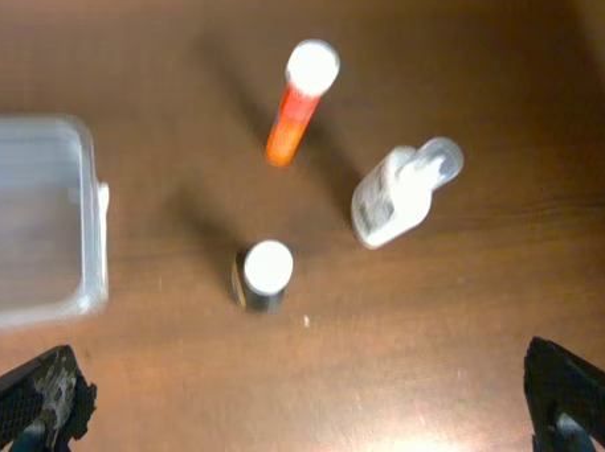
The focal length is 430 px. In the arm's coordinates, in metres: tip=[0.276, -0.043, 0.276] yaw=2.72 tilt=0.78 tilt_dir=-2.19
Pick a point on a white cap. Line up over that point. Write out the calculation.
White cap: pixel (269, 262)
Where the gripper would land: (222, 363)
Offset right in the image ≈ 0.021 m
Offset up in the image ≈ 0.063 m
Image right, in the arm's axes = (cos(yaw), sin(yaw)) = (cos(2.72), sin(2.72)) = (-0.912, 0.409)
Image up, in the arm's axes = (-sin(yaw), cos(yaw)) = (-0.409, -0.912)
Move = offset right × image right + offset up × image up = 0.021 × (-0.912, 0.409) + 0.063 × (-0.409, -0.912) = (-0.045, -0.049) m
Target = tip + move = (0.276, -0.043) + (-0.045, -0.049) = (0.231, -0.092) m
Distance to move = √((-0.045)² + (-0.049)²) = 0.067 m
Lined up before moving (within 0.02 m)? 0.067 ≥ 0.02, so no
